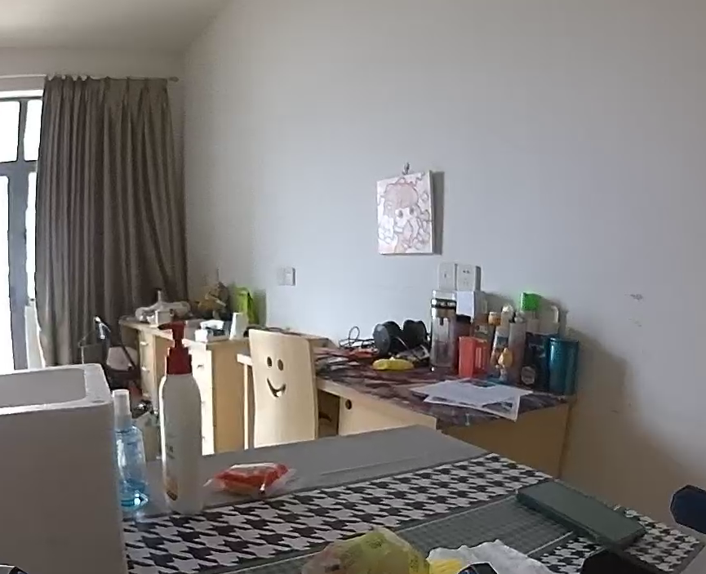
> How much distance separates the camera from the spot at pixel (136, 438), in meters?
0.47 m
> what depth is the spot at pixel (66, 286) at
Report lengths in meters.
3.36 m
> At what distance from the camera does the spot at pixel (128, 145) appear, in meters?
3.69 m
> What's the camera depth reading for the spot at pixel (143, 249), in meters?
3.75 m
